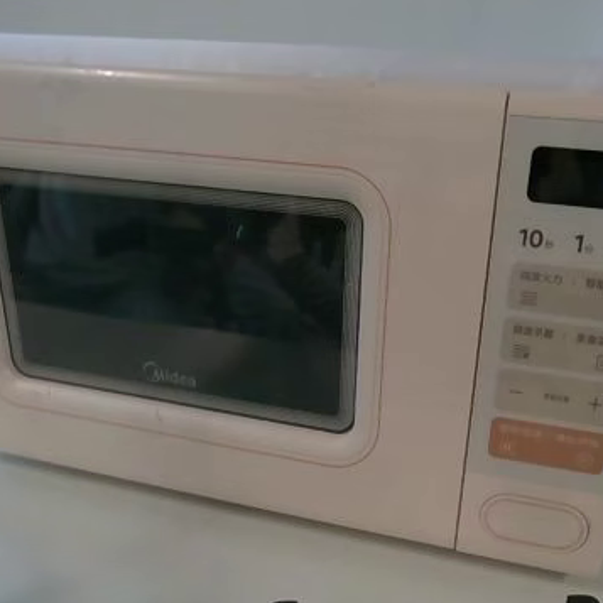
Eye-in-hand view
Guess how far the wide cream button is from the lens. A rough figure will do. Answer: approximately 0.35m
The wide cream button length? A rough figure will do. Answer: approximately 0.06m
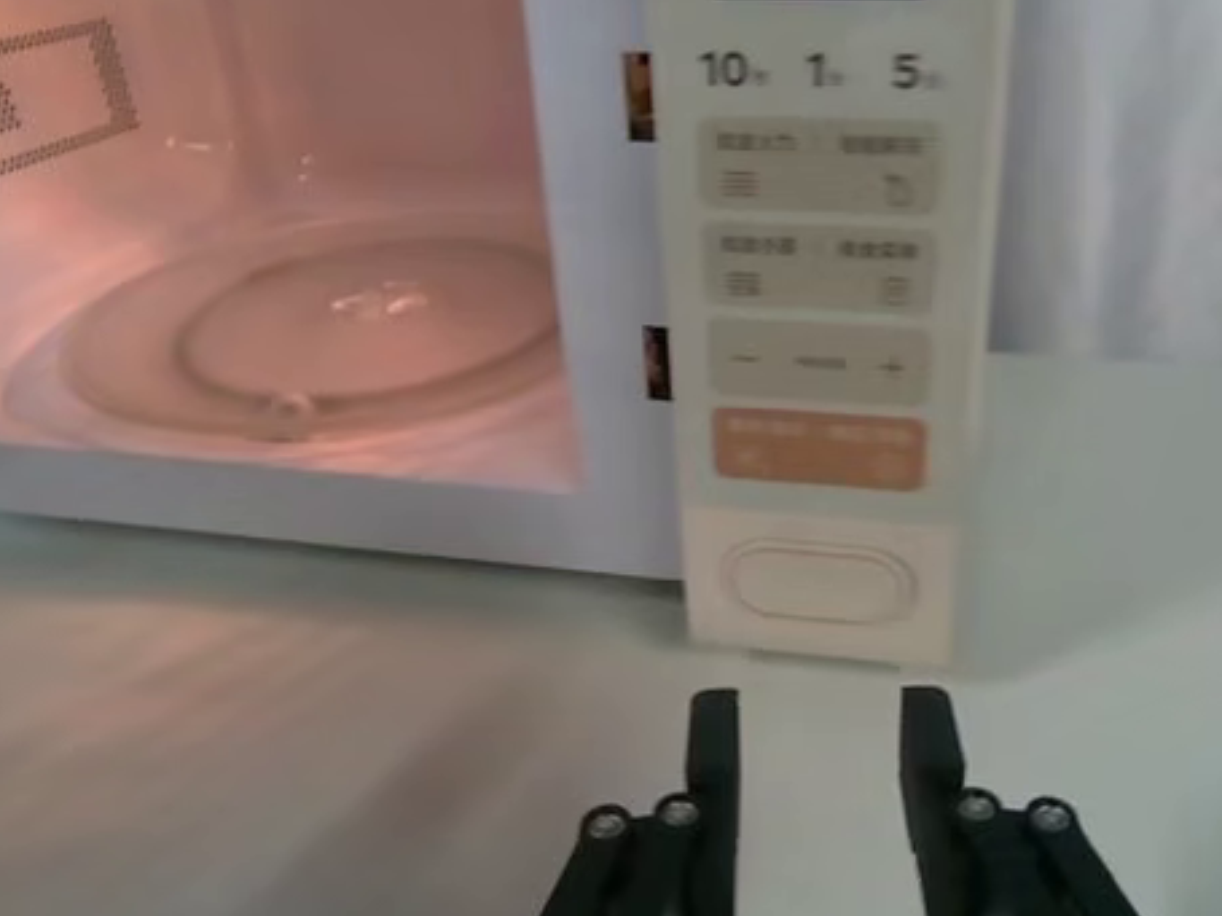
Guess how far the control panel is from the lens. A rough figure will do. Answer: approximately 0.31m
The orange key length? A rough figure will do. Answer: approximately 0.06m
